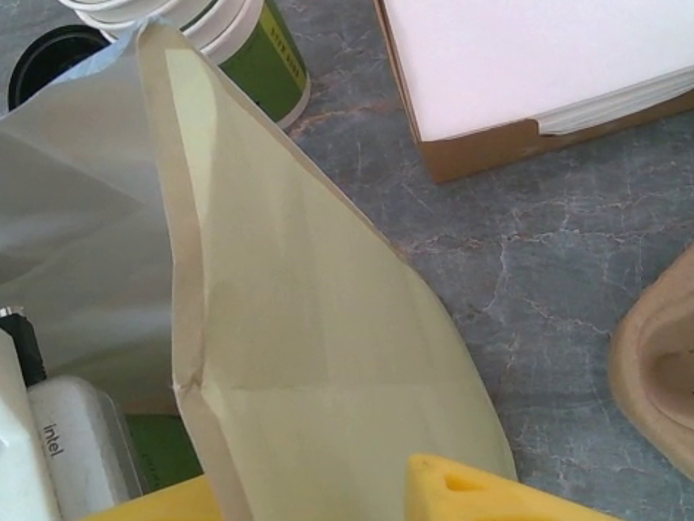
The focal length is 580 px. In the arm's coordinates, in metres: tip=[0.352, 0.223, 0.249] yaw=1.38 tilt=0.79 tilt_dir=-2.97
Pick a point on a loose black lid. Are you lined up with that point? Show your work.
Loose black lid: pixel (52, 62)
Going straight down, the gripper lands at: (346, 479)
Offset right in the picture ≈ -0.270 m
Offset up in the picture ≈ 0.246 m
Picture right, in the arm's axes = (cos(yaw), sin(yaw)) = (cos(1.38), sin(1.38)) = (0.190, 0.982)
Picture up, in the arm's axes = (-sin(yaw), cos(yaw)) = (-0.982, 0.190)
Move = offset right · picture right + offset up · picture up = -0.270 · (0.190, 0.982) + 0.246 · (-0.982, 0.190) = (-0.293, -0.218) m
Goal = tip + move = (0.352, 0.223) + (-0.293, -0.218) = (0.059, 0.005) m
Length of the move = √((-0.293)² + (-0.218)²) = 0.365 m
Lined up (within 0.02 m)? 0.365 ≥ 0.02, so no
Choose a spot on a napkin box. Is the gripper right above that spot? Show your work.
Napkin box: pixel (559, 18)
Going straight down, the gripper lands at: (346, 479)
Offset right in the picture ≈ 0.054 m
Offset up in the picture ≈ 0.211 m
Picture right, in the arm's axes = (cos(yaw), sin(yaw)) = (cos(1.38), sin(1.38)) = (0.190, 0.982)
Picture up, in the arm's axes = (-sin(yaw), cos(yaw)) = (-0.982, 0.190)
Move = offset right · picture right + offset up · picture up = 0.054 · (0.190, 0.982) + 0.211 · (-0.982, 0.190) = (-0.197, 0.093) m
Goal = tip + move = (0.352, 0.223) + (-0.197, 0.093) = (0.155, 0.316) m
Length of the move = √((-0.197)² + 0.093²) = 0.218 m
Lined up (within 0.02 m)? 0.218 ≥ 0.02, so no
